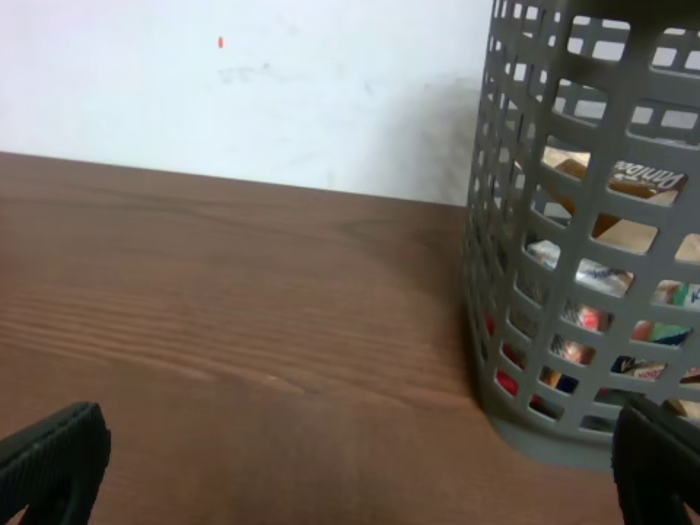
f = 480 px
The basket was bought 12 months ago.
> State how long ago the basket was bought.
The basket was bought 12 months ago.
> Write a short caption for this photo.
A basket of assorted items stands on a wooden surface between the tips of a gripper.
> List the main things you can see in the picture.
There is a grey plastic basket with assorted packaging inside, a brown wooden surface, a white wall and two black gripper fingertips.
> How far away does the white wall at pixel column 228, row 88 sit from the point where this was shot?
Estimated at 0.566 meters.
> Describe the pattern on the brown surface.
Streaky wood grain
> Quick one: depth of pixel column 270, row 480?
Looks like 0.264 meters.
